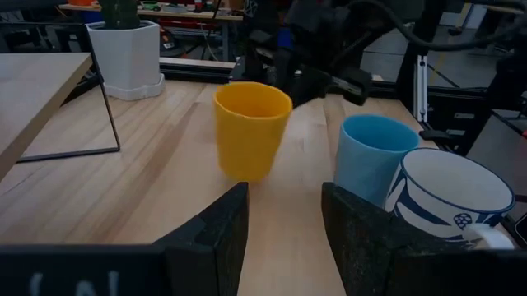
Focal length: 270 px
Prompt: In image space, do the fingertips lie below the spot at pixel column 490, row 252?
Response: No.

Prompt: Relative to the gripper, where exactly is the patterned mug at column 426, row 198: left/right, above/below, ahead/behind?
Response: Relative to the gripper's fingertips, the patterned mug at column 426, row 198 is positioned 0.116 metres right, 0.050 metres down and 0.085 metres forward.

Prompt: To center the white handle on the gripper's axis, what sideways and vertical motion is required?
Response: You point straight at the white handle after moving 0.146 metres right and 0.066 metres down.

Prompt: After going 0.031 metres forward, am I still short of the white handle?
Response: Yes

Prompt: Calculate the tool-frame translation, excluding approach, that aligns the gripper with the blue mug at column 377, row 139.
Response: Aligning the claw with the blue mug at column 377, row 139 in the gripper's own frame takes 0.135 metres right and 0.049 metres down.

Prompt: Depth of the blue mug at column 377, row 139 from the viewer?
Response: The camera is separated from the blue mug at column 377, row 139 by 0.347 metres.

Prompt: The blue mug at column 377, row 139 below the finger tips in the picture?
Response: No.

